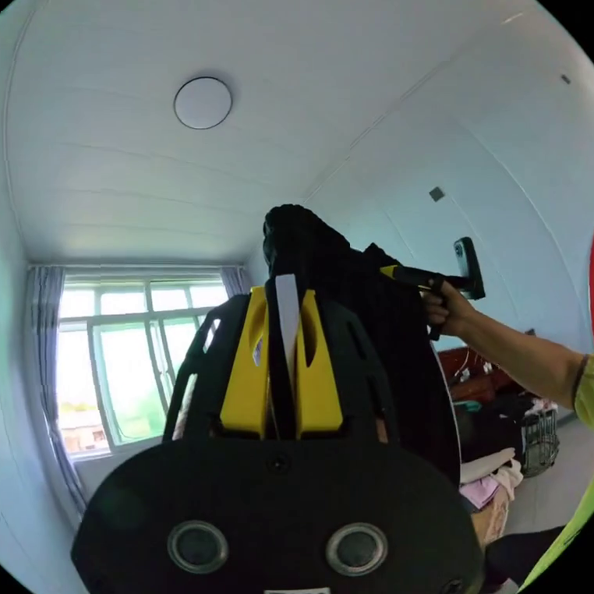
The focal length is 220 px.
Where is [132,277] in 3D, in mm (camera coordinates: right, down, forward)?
(-2256, -267, 2493)

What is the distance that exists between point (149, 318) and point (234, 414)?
313.0 centimetres

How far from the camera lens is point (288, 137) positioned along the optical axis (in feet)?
6.54

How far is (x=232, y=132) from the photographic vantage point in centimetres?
171.8

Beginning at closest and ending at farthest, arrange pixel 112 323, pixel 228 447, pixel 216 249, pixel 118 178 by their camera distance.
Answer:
pixel 228 447 → pixel 118 178 → pixel 112 323 → pixel 216 249

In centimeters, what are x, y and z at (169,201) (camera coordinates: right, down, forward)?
(-144.5, -109.8, 210.3)

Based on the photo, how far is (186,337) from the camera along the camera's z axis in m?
2.76

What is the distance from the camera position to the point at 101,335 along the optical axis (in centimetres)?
201.0

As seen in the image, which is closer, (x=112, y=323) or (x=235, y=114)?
(x=235, y=114)

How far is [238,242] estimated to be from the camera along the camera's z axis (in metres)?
3.31

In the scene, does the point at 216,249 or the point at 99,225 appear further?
the point at 216,249

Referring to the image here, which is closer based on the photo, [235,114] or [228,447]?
[228,447]

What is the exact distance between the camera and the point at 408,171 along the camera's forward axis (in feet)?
6.17

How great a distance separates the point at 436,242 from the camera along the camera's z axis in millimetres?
1765

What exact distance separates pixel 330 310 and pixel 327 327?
11 mm

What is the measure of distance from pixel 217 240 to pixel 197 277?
0.68 m

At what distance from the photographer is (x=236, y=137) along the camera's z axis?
5.860 feet

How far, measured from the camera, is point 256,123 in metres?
1.72

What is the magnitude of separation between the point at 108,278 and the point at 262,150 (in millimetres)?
2564

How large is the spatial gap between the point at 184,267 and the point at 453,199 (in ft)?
11.57

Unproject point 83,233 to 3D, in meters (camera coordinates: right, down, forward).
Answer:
(-2.496, -0.745, 1.739)

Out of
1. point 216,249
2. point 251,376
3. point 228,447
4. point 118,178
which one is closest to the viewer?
point 228,447

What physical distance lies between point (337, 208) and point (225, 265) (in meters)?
2.14
